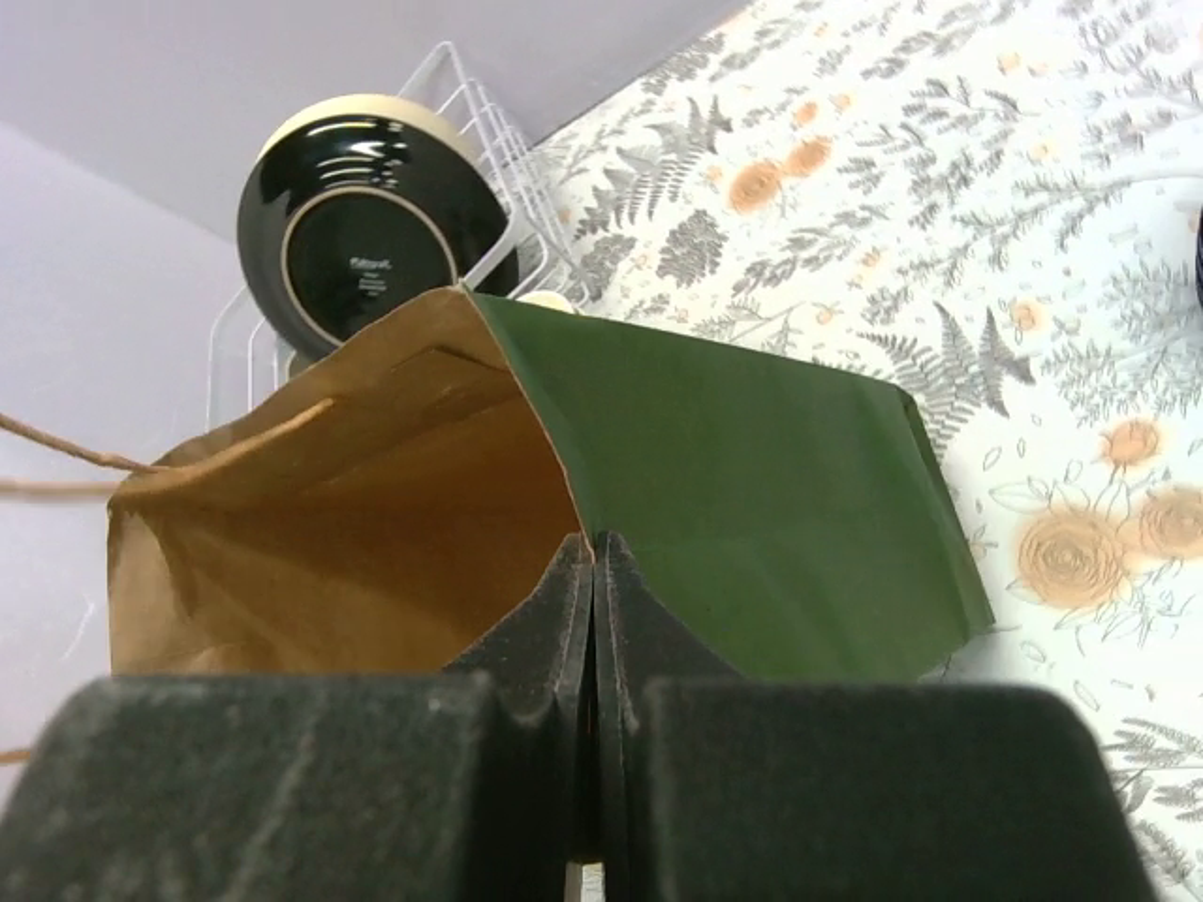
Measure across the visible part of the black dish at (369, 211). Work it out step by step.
Real size ≈ 20.2 cm
Edges: (245, 271), (468, 147)
Size in the image = √((468 - 245)² + (271 - 147)²) = 255 px
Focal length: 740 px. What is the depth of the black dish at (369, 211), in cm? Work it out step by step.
Depth = focal length · real size / size in the image = 740 · 20.2 / 255 = 58.6 cm
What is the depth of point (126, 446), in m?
0.747
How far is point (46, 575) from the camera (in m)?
0.668
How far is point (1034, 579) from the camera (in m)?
0.324
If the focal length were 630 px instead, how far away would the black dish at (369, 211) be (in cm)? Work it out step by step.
Depth = focal length · real size / size in the image = 630 · 20.2 / 255 = 49.9 cm
